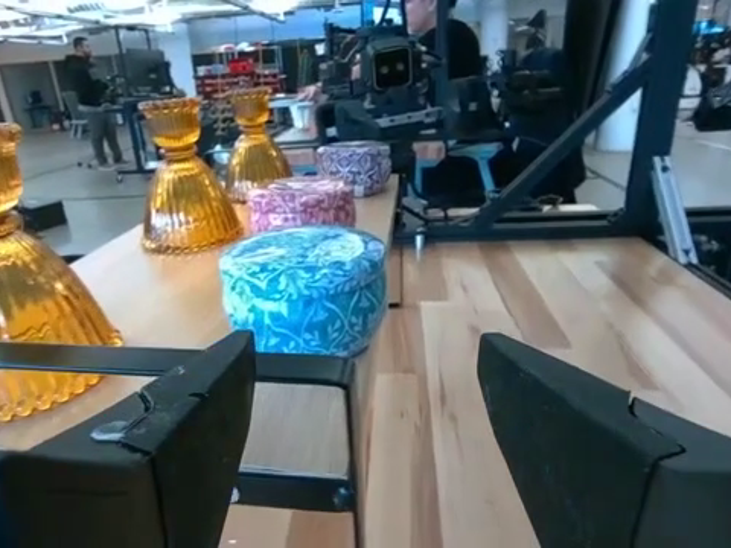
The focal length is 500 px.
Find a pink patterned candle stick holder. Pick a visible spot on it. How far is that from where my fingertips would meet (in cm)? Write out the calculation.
Where the fingertips would meet: at (372, 364), depth: about 11.0 cm
Pink patterned candle stick holder: at (303, 200), depth: about 26.3 cm
Forward = object depth - fingertip depth = 26.3 - 11.0 = 15.3 cm
Right of the fingertips: about -2.2 cm
Down from the fingertips: about -6.1 cm
Straight-line distance = sqrt(forward^2 + right^2 + down^2) = sqrt(15.3^2 + (-2.2)^2 + (-6.1)^2) = 16.6 cm
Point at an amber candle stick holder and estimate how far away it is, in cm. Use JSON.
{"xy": [6, 294], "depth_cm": 16.6}
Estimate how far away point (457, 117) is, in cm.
53.7
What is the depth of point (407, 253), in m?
0.711
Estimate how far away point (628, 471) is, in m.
0.062
